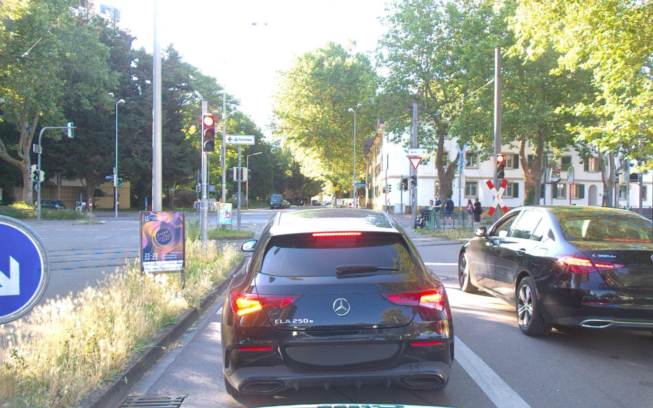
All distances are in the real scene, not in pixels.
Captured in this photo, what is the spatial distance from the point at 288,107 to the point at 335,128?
613 centimetres

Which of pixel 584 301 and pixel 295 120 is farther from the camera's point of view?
pixel 295 120

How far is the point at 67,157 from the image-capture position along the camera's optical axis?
5784 centimetres

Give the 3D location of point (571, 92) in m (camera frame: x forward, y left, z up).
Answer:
(33.26, -14.49, 6.22)

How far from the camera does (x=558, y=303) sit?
5634 mm

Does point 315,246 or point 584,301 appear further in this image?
point 584,301

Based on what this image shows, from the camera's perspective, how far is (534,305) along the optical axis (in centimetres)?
618

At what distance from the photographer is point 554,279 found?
565 cm

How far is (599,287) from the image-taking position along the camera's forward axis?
5.30m

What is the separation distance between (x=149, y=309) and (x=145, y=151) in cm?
6095

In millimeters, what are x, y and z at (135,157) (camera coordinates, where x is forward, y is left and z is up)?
(57342, 20465, 4339)

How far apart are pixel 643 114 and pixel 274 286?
15.1 meters

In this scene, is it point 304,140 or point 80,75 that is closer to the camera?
point 80,75

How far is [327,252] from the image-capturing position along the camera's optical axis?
12.9ft

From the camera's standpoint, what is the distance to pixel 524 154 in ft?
195

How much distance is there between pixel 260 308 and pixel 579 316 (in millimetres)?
3442

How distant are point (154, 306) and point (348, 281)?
3757mm

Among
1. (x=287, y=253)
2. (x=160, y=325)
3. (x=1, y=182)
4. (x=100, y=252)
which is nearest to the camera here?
(x=287, y=253)

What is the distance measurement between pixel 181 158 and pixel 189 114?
214 inches

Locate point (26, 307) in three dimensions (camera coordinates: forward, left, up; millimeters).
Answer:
(3503, 1951, -650)

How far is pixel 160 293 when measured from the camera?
24.5ft

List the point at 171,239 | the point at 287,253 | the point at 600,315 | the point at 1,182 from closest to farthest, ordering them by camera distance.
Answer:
the point at 287,253 < the point at 600,315 < the point at 171,239 < the point at 1,182

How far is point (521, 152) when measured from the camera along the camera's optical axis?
159 feet
